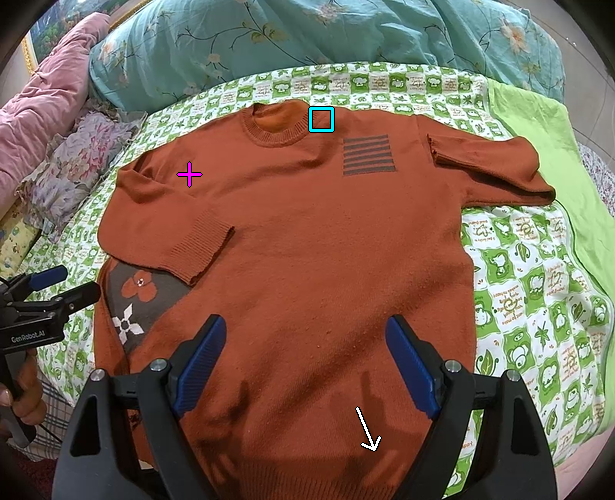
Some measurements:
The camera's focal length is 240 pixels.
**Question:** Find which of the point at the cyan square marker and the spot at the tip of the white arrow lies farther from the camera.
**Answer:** The point at the cyan square marker.

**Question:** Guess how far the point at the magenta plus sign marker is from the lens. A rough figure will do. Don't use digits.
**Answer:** Three hundred forty-one millimetres.

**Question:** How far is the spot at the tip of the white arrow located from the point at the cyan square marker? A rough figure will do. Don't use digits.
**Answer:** Four hundred eight millimetres.

